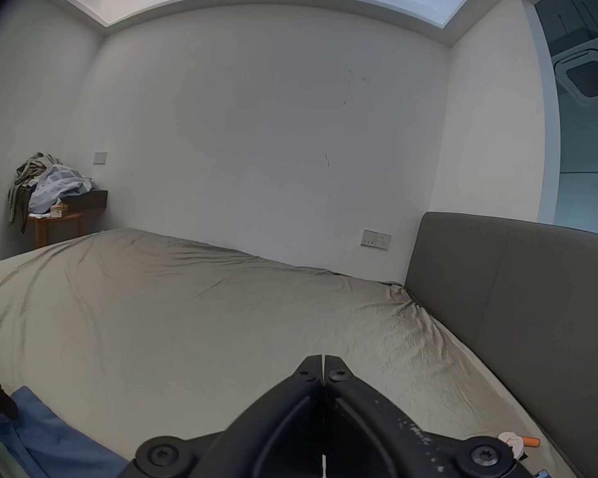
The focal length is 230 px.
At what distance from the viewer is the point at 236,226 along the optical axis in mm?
1405

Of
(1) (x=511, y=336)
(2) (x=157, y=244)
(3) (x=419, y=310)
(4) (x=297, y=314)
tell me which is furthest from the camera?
(2) (x=157, y=244)

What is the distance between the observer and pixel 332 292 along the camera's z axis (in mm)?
1068

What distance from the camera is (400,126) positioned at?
1.249m

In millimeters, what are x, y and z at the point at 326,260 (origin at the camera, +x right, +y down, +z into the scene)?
(166, 130, 1395)

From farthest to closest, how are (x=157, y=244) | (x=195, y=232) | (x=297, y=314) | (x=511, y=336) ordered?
(x=195, y=232)
(x=157, y=244)
(x=297, y=314)
(x=511, y=336)

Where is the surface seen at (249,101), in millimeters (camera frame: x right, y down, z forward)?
(-330, -864, 1299)

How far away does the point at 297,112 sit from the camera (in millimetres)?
1290

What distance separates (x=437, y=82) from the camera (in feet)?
3.855

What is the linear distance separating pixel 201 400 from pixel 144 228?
1488 mm

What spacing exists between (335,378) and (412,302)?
1212 mm

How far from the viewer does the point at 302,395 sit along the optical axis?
0.071m

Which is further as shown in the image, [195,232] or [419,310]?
[195,232]

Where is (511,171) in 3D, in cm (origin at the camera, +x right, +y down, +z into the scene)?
(80.8, -28.8, 62.4)

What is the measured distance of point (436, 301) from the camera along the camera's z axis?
3.021ft

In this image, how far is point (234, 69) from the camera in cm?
127.3

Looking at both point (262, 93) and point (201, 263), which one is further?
point (262, 93)

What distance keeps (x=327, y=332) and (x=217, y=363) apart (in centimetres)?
36.5

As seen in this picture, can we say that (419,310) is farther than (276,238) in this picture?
No

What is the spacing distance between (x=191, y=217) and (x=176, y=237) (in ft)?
0.592

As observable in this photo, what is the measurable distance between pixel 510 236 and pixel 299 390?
0.818 m

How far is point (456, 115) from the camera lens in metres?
1.074

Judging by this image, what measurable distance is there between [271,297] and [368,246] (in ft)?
2.417
